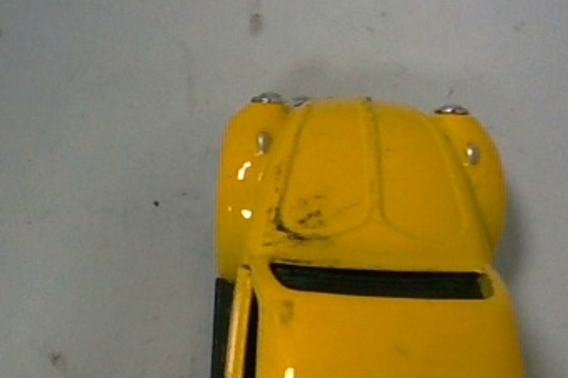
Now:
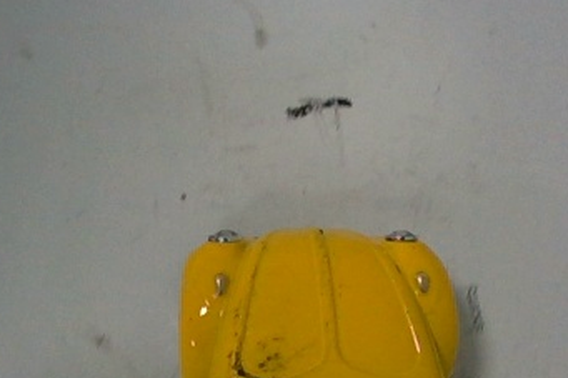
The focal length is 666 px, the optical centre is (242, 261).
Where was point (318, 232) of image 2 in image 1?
moved
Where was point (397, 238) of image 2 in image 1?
moved
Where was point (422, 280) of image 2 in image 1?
moved
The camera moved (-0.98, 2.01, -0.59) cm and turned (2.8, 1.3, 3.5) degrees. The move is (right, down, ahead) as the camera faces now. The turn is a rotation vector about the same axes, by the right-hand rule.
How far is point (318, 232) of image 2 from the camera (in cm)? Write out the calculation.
In image 1: it moved, so can't triangulate
Estimated depth: about 10.7 cm
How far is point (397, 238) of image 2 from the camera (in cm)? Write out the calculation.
In image 1: it moved, so can't triangulate
Estimated depth: about 11.2 cm
